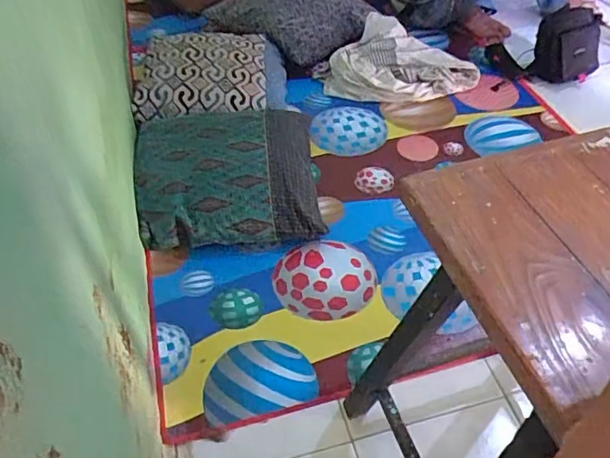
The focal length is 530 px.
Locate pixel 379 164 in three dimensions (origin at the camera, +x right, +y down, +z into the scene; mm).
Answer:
(196, -170, 1379)

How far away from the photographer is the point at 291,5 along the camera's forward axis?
1688 mm

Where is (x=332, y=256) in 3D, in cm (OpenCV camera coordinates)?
(6.3, 6.2, 118.4)

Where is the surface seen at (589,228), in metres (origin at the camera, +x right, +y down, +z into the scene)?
(0.280, 0.000, 0.517)

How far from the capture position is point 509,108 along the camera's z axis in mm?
1529

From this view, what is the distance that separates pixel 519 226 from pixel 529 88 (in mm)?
1233

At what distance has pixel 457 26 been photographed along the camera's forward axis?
5.849 ft

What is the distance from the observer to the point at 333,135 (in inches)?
58.13

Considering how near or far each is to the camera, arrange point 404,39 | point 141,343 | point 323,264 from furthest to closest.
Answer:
1. point 404,39
2. point 323,264
3. point 141,343

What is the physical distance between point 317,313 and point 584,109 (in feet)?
3.736

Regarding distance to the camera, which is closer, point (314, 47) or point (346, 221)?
point (346, 221)

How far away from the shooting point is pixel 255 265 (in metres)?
1.166

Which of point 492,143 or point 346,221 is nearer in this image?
point 346,221

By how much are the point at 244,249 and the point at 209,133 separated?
30.8 centimetres

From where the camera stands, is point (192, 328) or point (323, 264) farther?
point (323, 264)

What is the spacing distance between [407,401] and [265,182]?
21.83 inches

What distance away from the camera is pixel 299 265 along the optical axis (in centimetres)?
117.1

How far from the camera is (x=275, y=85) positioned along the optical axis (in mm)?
1552

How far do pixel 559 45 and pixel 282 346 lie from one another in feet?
4.140

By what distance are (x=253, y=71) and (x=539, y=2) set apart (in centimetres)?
105.3

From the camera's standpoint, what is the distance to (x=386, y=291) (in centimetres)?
112.8

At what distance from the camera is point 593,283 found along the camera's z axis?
1.532ft

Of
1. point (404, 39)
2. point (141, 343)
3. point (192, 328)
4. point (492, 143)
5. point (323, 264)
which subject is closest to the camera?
point (141, 343)
